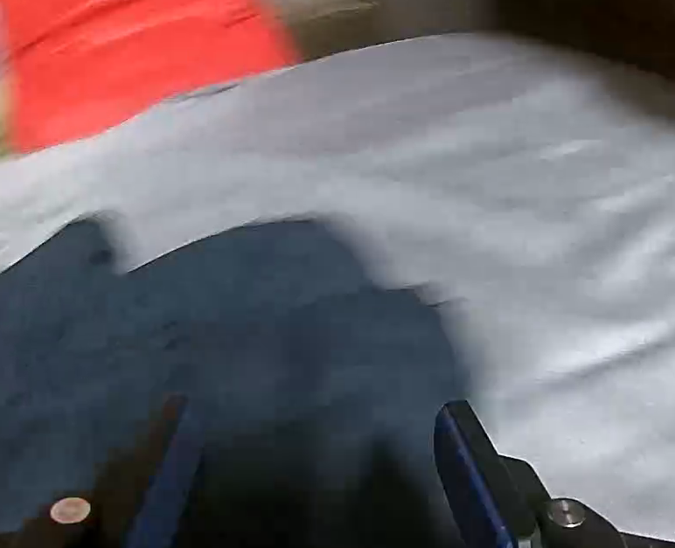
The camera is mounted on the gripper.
Input: How far from the camera would you say the surface at (457, 365) is?
Output: 190 millimeters
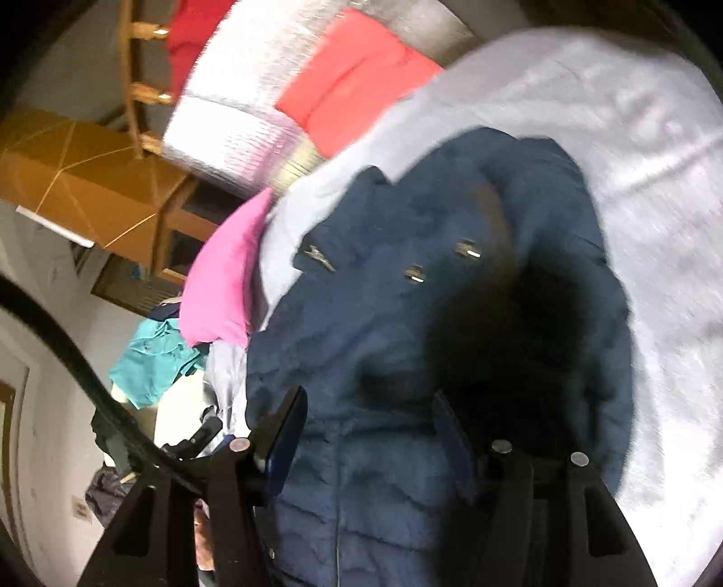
Input: How far from the camera would you say the surface at (385, 477) is?
Output: 172 millimeters
